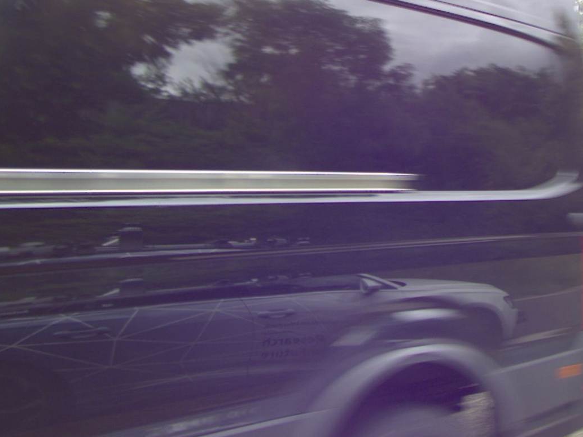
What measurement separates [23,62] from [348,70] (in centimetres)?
98

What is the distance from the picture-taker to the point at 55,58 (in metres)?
1.56

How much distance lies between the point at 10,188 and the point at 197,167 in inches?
18.6

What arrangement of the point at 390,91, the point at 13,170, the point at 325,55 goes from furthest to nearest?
the point at 390,91 → the point at 325,55 → the point at 13,170

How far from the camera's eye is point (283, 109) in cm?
176

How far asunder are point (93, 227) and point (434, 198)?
1.15 meters

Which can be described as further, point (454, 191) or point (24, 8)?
point (454, 191)

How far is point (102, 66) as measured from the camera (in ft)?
5.26

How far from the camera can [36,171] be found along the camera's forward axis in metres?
1.59

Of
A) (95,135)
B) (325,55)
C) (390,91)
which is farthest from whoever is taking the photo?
(390,91)

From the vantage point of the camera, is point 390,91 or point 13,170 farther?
point 390,91

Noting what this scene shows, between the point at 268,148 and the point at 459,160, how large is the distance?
778 mm

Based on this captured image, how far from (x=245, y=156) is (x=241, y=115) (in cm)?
14

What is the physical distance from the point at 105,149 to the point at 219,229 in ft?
1.24

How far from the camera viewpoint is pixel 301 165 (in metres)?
1.86

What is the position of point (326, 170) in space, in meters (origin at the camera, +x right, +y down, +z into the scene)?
(0.12, -0.16, 1.89)

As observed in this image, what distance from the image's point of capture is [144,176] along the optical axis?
1.68 m

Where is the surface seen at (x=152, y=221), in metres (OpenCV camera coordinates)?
(-0.38, 0.01, 1.68)

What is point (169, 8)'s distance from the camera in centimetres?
171

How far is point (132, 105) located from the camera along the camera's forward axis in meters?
1.64

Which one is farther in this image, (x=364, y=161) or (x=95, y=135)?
(x=364, y=161)

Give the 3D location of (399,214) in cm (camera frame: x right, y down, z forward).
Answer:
(40, -1, 203)

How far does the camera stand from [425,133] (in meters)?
2.00
